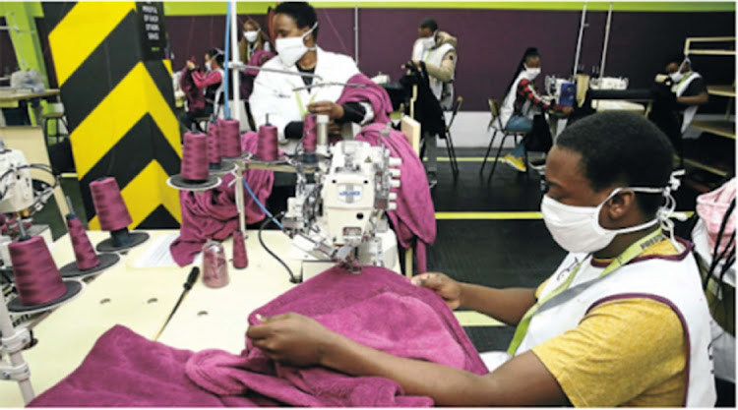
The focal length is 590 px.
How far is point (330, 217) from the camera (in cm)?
124.0
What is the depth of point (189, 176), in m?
1.367
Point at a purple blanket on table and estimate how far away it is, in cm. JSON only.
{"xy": [267, 380], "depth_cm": 91.6}
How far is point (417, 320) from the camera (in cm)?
103.1
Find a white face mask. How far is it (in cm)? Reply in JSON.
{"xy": [587, 223], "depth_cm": 107.0}
